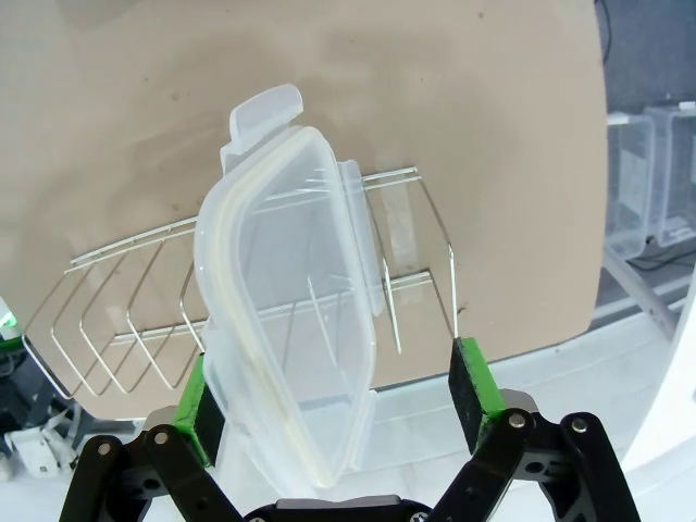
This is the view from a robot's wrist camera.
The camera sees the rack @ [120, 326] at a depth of 332 mm.
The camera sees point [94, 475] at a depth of 77 mm.
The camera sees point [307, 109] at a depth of 240 mm.
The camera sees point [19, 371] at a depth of 1511 mm.
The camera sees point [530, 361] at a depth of 1539 mm.
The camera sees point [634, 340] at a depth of 1440 mm.
